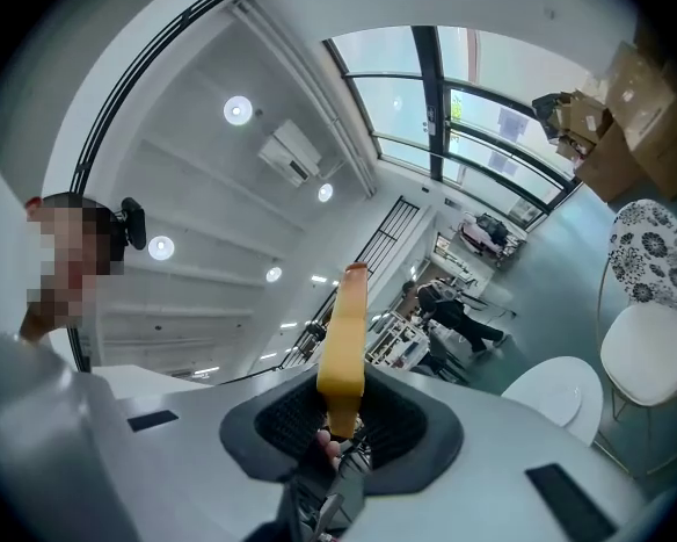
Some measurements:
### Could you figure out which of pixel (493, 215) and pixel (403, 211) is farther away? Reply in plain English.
Pixel (403, 211), by depth.

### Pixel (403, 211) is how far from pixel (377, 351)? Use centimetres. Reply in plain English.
Straight line: 441 centimetres.

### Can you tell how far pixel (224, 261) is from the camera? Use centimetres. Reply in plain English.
Roughly 478 centimetres from the viewpoint.

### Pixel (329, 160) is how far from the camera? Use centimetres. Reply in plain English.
It's about 487 centimetres away.

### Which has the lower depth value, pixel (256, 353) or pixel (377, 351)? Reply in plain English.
Pixel (377, 351), by the look of it.

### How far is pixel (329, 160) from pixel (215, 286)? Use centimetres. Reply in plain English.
I'd say 532 centimetres.

